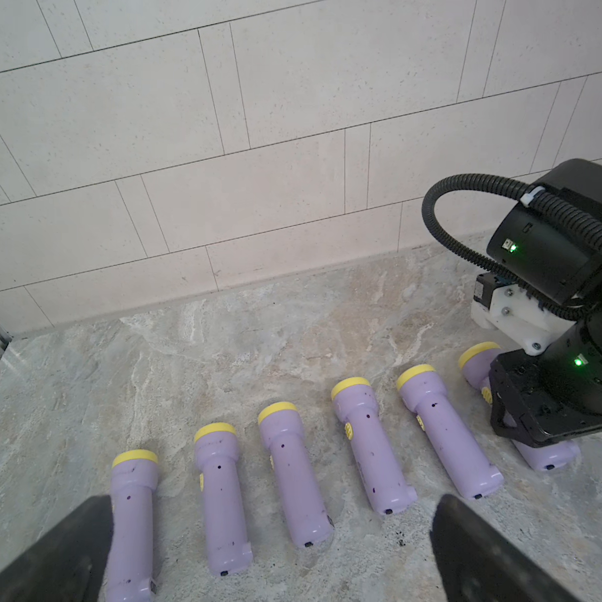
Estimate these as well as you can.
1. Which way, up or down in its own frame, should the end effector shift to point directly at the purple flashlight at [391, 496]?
down
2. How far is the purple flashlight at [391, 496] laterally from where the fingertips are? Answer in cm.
10.1 right
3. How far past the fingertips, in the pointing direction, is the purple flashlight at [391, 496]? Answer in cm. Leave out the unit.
12.8
